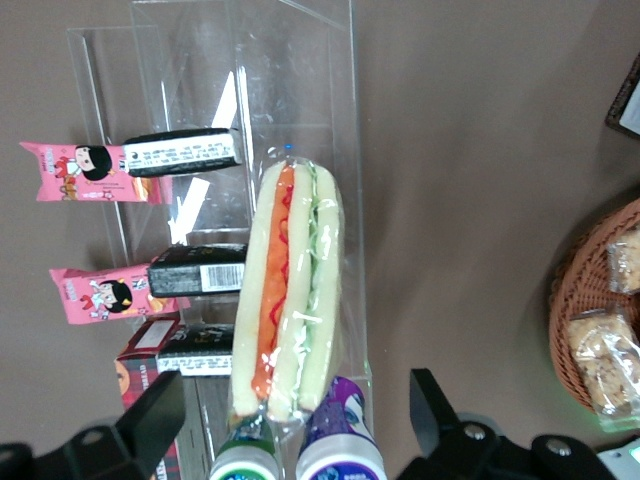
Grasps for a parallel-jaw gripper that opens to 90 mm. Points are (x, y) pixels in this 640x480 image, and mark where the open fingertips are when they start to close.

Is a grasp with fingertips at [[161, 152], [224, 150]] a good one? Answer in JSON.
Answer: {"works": false, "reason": "too_narrow"}

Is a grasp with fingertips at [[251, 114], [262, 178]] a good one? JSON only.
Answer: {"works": false, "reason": "off_balance"}

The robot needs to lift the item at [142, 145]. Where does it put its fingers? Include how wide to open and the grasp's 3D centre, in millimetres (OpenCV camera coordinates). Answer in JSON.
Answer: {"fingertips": [[187, 115], [199, 185]], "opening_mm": 52, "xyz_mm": [-97, -66, 286]}

